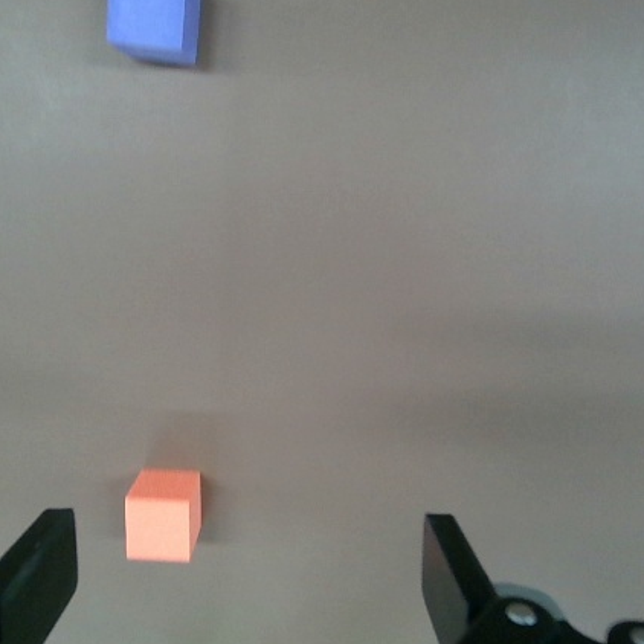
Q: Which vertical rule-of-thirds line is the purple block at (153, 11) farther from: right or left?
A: right
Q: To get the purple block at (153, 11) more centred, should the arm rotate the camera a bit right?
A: no
